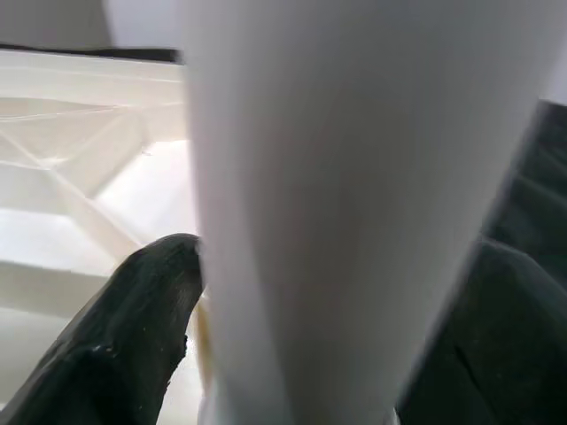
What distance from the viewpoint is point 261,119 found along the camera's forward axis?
0.247 feet

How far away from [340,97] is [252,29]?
31 mm

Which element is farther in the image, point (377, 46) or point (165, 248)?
point (165, 248)

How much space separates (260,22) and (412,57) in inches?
1.17

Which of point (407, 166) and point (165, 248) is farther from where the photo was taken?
point (165, 248)

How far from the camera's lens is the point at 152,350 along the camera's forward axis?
64 mm

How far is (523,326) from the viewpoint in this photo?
0.064 meters

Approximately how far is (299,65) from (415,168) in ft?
0.089

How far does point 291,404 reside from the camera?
6.3cm

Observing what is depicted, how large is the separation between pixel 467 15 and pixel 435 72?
0.014m

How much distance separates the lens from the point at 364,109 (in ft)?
0.185

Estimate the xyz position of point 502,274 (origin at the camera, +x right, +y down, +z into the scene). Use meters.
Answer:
(0.039, 0.012, 0.064)

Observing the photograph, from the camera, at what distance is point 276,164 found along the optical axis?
68 millimetres

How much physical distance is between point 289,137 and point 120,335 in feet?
0.144

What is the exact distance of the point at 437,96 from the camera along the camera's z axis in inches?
2.46

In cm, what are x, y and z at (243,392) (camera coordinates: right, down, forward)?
(-0.8, 3.5, 6.8)

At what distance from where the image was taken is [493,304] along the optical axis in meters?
0.065

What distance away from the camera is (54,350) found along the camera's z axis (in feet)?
0.232

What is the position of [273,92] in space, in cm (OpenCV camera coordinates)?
(-0.2, -2.2, 6.8)

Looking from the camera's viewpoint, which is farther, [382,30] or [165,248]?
[165,248]
